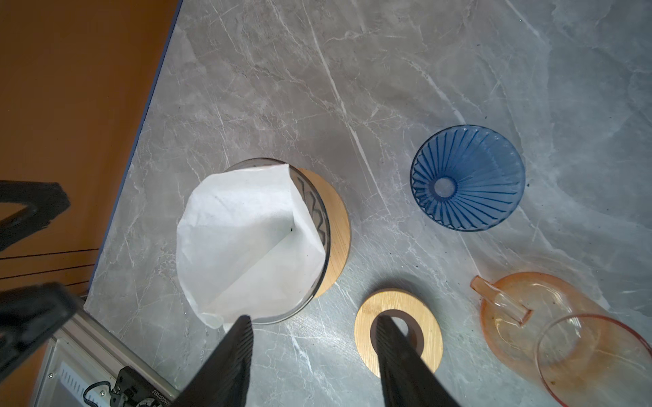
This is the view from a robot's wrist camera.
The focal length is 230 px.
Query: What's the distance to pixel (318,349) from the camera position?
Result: 32 centimeters
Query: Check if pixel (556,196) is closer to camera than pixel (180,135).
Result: Yes
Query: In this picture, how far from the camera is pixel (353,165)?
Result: 33 centimeters
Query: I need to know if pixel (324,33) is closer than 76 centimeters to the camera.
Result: Yes
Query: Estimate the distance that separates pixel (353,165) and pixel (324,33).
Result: 20 centimeters
